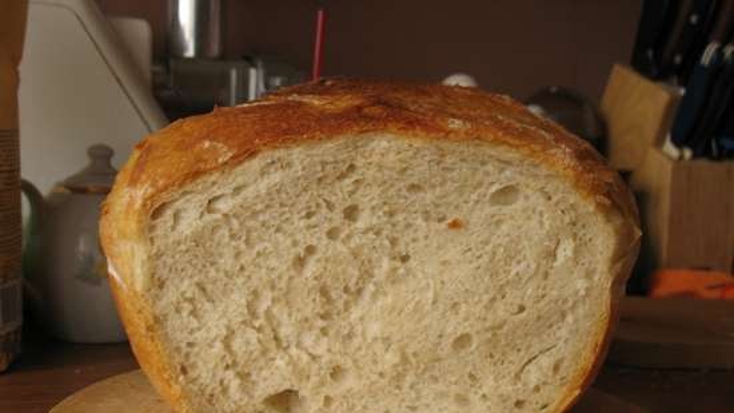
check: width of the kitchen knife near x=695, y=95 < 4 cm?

Yes.

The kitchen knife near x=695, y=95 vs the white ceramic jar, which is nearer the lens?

The white ceramic jar.

